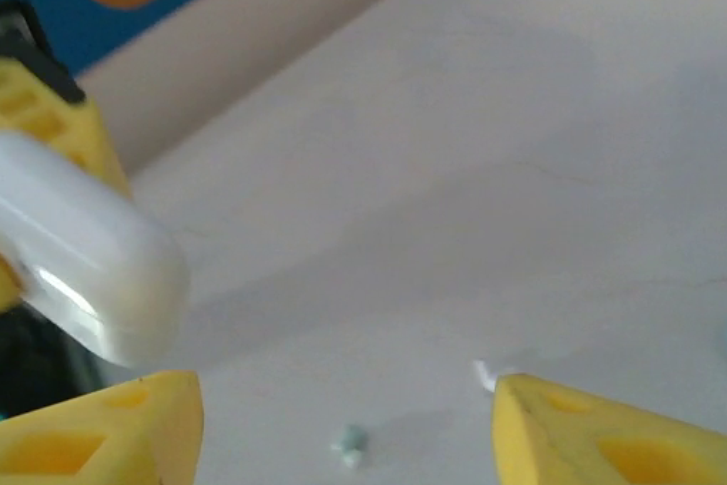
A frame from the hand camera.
Input: Where does the white case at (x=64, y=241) sit, left or right, with respect to the gripper?
Output: I'd say left.
Input: In the gripper's own frame, what is the left/right and up/down move toward the pale green earbud? A rough figure will do.
Output: It needs 4 mm right and 245 mm down.
Input: How far forward until the jaws are level with the pale green earbud? A rough figure will do.
Output: It's 195 mm.
Input: how far do the fingers have to go forward to get to the white case
A rough figure will do.
Output: The white case is 22 mm ahead.
